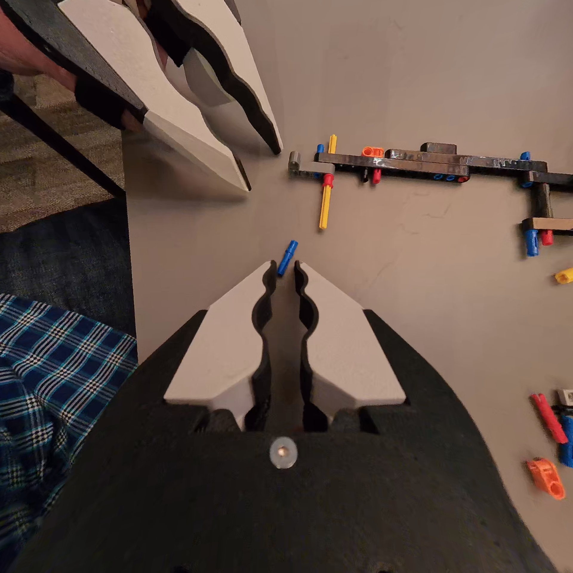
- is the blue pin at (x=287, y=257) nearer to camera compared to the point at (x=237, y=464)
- No.
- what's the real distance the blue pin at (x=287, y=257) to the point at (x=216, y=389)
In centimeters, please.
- About 10.1 centimeters apart.
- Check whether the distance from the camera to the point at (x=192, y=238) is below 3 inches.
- No.
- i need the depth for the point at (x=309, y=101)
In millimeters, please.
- I'd estimate 184 millimeters.
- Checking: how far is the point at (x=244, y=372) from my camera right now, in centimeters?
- The depth is 7.0 centimeters.
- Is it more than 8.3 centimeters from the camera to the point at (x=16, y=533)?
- Yes.
